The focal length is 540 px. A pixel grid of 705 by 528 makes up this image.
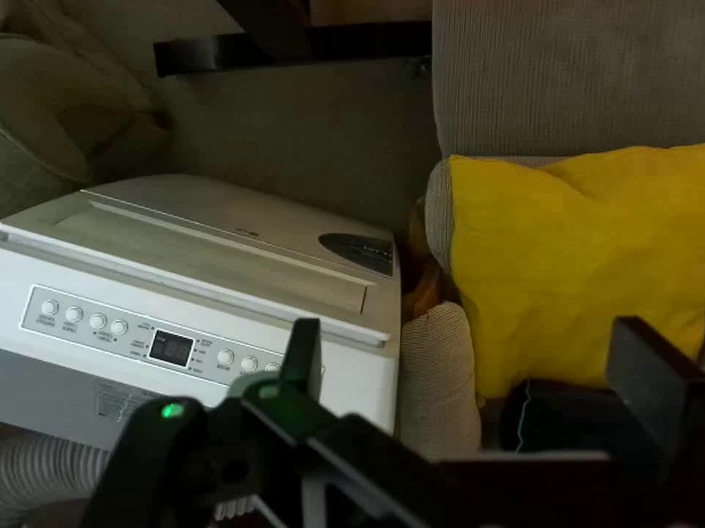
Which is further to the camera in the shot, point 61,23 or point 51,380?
point 61,23

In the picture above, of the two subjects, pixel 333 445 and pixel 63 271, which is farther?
pixel 63 271

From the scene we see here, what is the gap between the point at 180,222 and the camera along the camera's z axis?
2.373ft

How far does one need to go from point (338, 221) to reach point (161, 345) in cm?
55.9

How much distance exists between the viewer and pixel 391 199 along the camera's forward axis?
1376 millimetres

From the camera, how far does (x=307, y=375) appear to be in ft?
0.415

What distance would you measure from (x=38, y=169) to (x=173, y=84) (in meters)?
0.710

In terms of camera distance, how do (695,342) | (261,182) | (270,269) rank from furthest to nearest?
(261,182), (695,342), (270,269)

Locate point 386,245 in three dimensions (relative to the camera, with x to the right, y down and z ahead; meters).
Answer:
(0.059, -0.032, 0.918)

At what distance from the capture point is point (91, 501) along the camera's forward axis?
8.5 centimetres

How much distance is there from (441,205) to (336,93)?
1.869ft

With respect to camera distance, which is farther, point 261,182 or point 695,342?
point 261,182

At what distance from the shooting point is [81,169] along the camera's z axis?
78.5cm

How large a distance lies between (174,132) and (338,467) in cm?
140.2

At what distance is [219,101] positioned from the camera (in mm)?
1345

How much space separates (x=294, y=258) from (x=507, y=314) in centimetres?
34.8

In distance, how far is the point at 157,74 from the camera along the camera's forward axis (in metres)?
1.264

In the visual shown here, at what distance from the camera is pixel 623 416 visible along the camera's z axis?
0.838 meters

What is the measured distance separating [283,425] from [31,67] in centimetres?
96.9

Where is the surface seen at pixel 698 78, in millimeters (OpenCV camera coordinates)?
(534, -287, 821)

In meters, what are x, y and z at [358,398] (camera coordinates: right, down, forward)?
(0.006, 0.141, 0.563)

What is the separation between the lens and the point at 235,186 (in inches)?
44.58

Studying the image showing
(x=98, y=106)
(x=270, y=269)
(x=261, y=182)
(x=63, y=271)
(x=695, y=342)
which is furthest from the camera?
(x=261, y=182)
